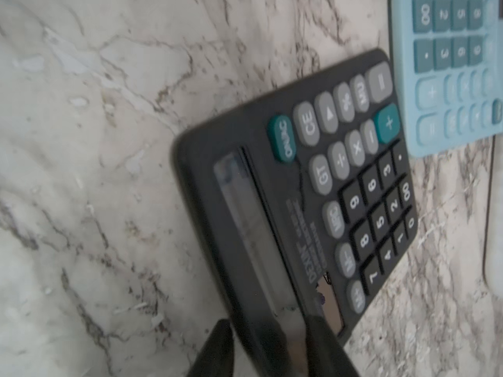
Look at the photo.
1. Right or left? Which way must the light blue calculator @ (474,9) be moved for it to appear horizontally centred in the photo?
left
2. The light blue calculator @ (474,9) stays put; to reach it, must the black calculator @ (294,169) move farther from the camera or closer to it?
farther
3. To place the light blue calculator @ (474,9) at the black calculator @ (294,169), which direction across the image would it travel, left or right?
left
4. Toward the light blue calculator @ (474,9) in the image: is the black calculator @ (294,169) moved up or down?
up
